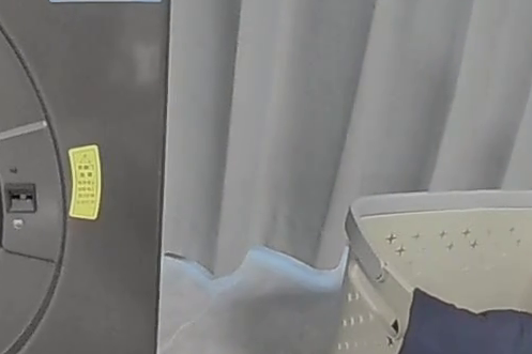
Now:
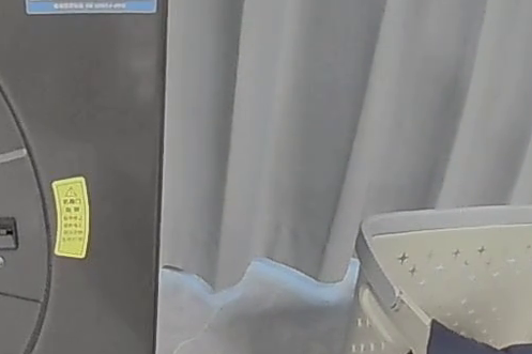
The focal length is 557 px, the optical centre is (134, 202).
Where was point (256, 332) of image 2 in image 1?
[253, 316]
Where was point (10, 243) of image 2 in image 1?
[29, 206]
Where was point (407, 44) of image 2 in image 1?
[397, 40]
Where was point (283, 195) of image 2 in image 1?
[279, 185]
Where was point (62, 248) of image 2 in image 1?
[76, 210]
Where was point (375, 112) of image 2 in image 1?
[367, 105]
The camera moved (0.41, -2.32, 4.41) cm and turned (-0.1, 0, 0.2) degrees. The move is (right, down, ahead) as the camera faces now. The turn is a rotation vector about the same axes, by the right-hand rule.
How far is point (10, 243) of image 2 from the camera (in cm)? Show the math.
In image 1: (29, 206)
Lens distortion: small
Corrected for the turn = (29, 206) rotated by (0.1, 0, -0.2) degrees = (29, 205)
Shift in y = 205 - 243 = -38 px
Pixels from centre = 205 - 202 = 3 px
Depth = (focal length × move down - pixels from centre × move ahead) / shift = (557 × (-2.32) - 3 × 4.41) / (-38) = (-1292.24 - 13.23) / (-38) = -1305.47 / (-38) = 34.4 cm
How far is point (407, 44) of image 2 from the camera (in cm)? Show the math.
In image 1: (397, 40)
Lens distortion: too large to triangulate
Depth by eye ≈ 86.6 cm
